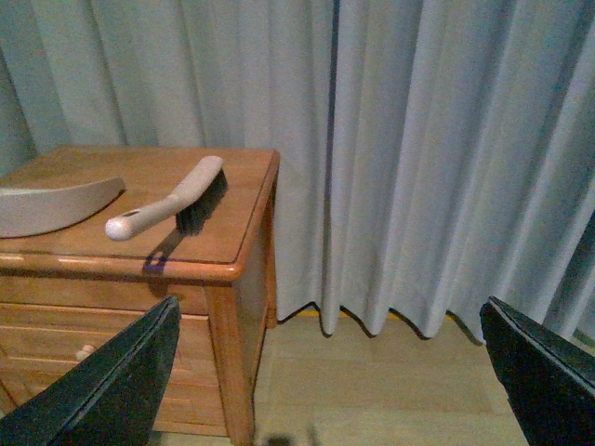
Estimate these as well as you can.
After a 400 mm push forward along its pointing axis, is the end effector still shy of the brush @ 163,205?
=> No.
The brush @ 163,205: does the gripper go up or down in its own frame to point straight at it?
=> Down.
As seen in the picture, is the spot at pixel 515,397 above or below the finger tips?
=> Below.
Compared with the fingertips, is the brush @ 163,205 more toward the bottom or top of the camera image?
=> Top.
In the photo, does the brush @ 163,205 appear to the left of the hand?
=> Yes.
